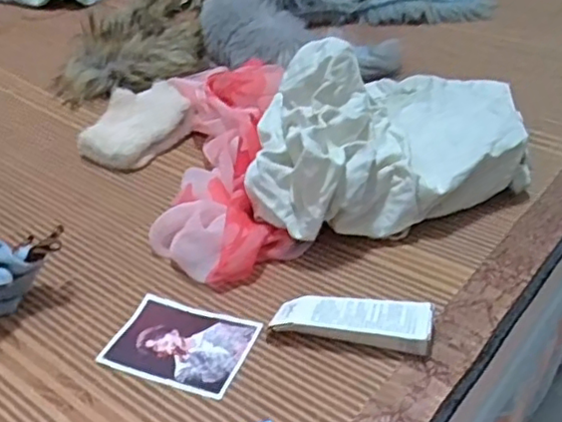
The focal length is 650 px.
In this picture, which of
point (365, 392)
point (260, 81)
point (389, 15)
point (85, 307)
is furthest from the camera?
point (389, 15)

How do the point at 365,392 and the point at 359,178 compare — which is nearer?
the point at 365,392

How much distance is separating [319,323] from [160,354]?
0.410ft

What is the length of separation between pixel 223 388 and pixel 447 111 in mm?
387

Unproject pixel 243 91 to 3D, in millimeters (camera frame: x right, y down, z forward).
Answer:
(-43, -140, 771)

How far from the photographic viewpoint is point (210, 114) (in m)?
0.746

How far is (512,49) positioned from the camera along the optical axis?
0.992 metres

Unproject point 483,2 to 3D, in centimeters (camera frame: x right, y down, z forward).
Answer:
(35.4, -36.4, 111.1)

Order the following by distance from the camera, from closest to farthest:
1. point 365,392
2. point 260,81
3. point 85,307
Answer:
point 365,392
point 85,307
point 260,81

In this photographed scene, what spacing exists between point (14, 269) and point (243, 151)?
23.4cm

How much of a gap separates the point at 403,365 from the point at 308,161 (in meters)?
0.178

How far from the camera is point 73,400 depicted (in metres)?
0.479

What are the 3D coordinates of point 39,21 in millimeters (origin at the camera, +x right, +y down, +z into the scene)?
(-390, -307, 1095)

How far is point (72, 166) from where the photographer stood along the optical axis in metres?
0.745

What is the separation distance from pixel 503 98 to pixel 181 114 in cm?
36.6

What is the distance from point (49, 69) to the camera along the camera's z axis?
94.4 cm

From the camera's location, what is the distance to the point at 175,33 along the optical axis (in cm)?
94.9

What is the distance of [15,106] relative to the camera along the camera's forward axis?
2.817 ft

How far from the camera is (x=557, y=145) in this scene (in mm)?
725

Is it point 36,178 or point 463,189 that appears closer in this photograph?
point 463,189

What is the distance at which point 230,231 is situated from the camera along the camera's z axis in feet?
1.890

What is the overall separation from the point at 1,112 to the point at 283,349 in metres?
0.549

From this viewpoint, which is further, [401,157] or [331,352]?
[401,157]
